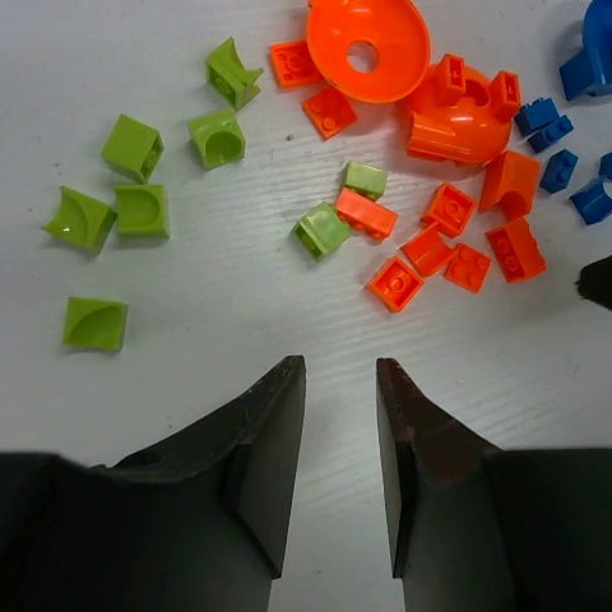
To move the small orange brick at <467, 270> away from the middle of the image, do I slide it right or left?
right

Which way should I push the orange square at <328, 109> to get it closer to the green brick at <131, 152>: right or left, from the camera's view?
left

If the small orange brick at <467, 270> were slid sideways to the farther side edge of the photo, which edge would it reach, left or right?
left

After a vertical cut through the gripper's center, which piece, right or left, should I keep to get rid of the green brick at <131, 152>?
right

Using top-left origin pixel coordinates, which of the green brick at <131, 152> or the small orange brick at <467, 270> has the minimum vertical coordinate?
the green brick

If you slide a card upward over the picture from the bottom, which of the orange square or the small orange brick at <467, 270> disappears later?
the orange square

